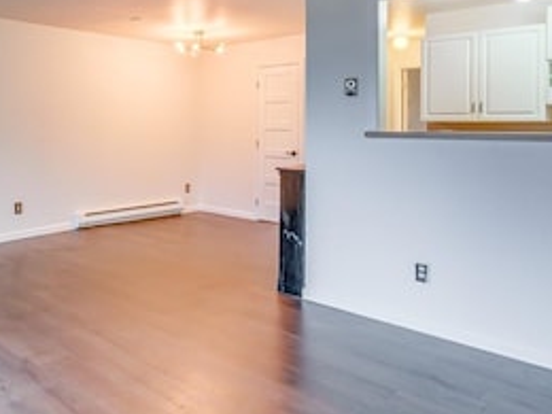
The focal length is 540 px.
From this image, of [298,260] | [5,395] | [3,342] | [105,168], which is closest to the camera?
[5,395]

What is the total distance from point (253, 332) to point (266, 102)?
4.17 m

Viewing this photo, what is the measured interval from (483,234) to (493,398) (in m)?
0.90

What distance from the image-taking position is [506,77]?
5182mm

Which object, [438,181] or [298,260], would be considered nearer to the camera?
[438,181]

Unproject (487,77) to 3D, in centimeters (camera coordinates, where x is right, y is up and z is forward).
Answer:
(180, 120, 527)

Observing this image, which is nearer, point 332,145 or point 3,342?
point 3,342

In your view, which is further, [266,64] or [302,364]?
[266,64]

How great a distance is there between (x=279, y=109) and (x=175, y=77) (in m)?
1.52

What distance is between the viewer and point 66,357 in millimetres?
2957

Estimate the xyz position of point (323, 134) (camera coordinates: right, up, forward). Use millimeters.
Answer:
(301, 532, 3978)

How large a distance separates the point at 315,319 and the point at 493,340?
99 cm

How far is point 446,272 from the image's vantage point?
12.1 feet

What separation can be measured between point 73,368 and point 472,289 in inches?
91.4

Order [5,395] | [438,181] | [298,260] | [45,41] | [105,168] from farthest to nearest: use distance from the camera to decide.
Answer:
[105,168] → [45,41] → [298,260] → [438,181] → [5,395]

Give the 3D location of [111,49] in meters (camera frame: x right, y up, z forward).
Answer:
(-2.03, 1.94, 6.25)

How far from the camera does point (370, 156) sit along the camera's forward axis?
3.81 m

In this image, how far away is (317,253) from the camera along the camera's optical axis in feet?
13.7

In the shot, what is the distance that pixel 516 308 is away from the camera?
3.51 metres

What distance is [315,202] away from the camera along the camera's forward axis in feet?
13.4

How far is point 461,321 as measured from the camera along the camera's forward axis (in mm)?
3679

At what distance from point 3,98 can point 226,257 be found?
283cm

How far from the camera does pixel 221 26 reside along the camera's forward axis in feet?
19.3
